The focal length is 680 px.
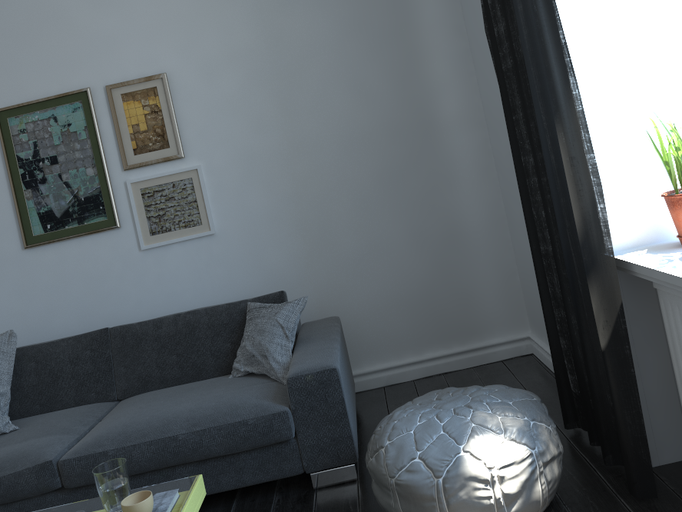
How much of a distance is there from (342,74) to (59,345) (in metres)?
2.11

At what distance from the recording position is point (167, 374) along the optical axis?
3551mm

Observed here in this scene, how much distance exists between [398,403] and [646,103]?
204 centimetres

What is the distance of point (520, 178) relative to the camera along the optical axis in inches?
107

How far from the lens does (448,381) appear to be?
12.6 ft

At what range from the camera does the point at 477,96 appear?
150 inches

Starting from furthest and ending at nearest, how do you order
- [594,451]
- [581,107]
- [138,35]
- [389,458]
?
[138,35] → [594,451] → [389,458] → [581,107]

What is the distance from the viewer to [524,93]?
96.9 inches

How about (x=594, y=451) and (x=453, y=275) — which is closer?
(x=594, y=451)

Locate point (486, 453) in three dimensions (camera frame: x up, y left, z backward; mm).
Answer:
(-610, -455, -2183)

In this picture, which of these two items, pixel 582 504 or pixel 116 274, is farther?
pixel 116 274

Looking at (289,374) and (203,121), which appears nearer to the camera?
(289,374)

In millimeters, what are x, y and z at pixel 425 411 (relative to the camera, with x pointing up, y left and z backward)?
(-535, -295, -2414)

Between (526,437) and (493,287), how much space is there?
1.78 meters

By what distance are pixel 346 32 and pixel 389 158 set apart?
2.52 feet

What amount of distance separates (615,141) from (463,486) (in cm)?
126

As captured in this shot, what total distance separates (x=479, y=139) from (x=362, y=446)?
5.91 ft

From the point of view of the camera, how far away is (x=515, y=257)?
392cm

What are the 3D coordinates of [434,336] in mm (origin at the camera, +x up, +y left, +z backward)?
(-460, -541, -3984)

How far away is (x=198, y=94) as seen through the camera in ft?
12.6

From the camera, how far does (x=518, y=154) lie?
2689 millimetres

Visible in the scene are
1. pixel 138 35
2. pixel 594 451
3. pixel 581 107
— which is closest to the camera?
pixel 581 107

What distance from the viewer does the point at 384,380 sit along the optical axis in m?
3.99
